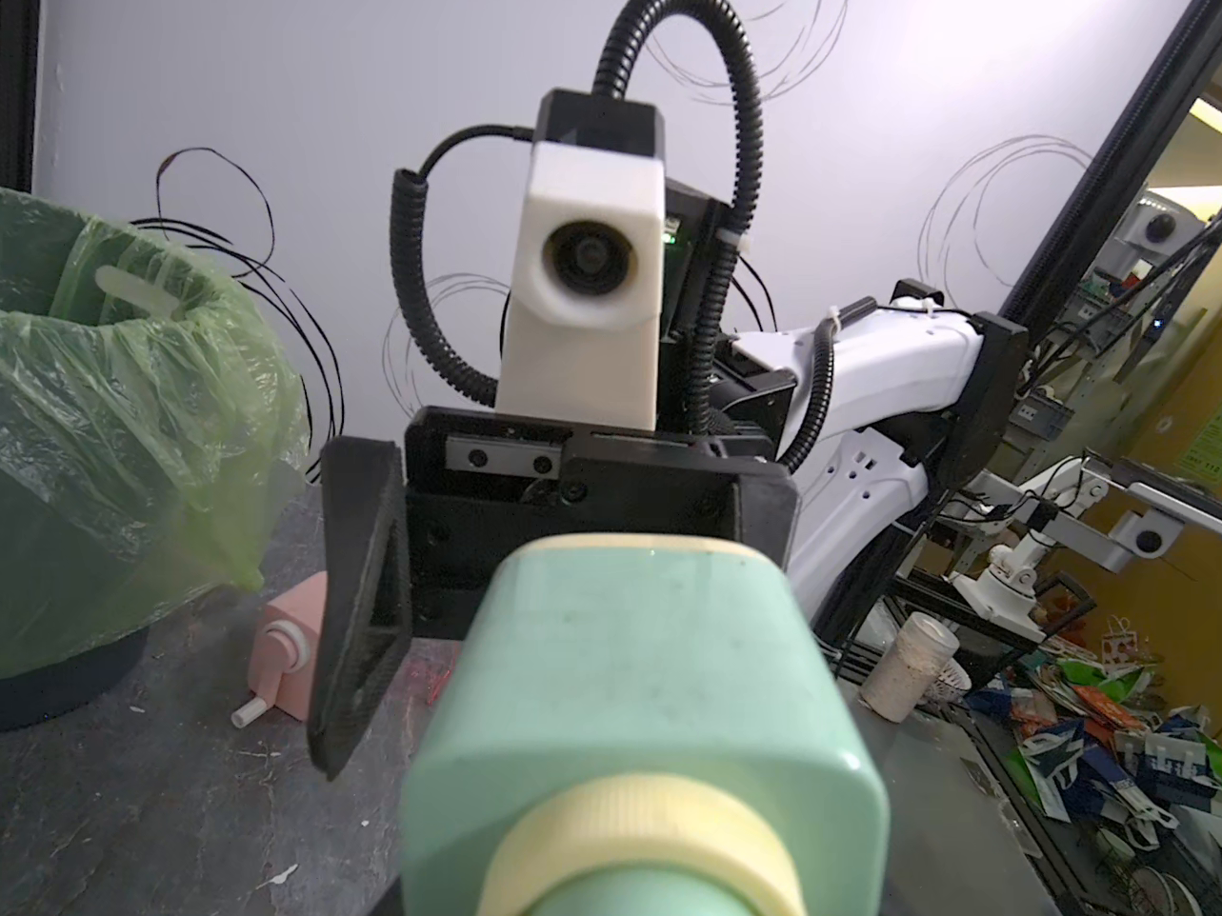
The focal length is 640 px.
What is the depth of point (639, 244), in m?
0.15
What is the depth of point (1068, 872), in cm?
68.8
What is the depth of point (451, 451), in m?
0.20
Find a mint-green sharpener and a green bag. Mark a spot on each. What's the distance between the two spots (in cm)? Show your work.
Mint-green sharpener: at (641, 817), depth ~ 5.8 cm
Green bag: at (12, 452), depth ~ 26.5 cm
Difference across the image ~ 26.3 cm
Depth difference = 26.5 - 5.8 = 20.7 cm
Distance = sqrt(difference across the image**2 + depth difference**2) = sqrt(26.3**2 + 20.7**2) = 33.5 cm
